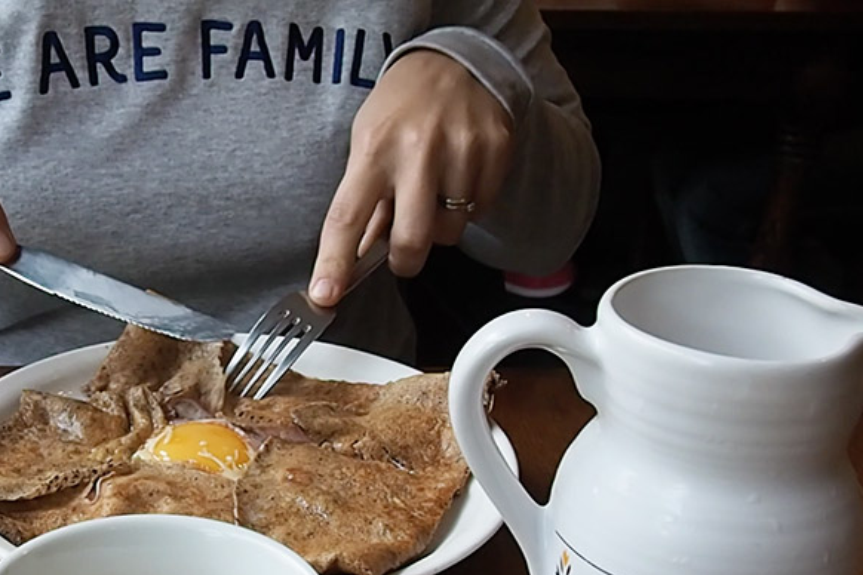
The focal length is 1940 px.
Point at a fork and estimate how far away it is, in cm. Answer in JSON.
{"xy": [288, 332], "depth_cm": 92.1}
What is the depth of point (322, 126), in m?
1.088
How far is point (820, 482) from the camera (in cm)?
67.1
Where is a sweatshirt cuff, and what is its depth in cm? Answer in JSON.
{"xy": [479, 64], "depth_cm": 100.7}
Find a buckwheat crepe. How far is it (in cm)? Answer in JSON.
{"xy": [283, 491], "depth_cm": 81.1}
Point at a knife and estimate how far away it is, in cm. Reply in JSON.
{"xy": [92, 289], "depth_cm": 89.4}
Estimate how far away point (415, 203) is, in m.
0.942
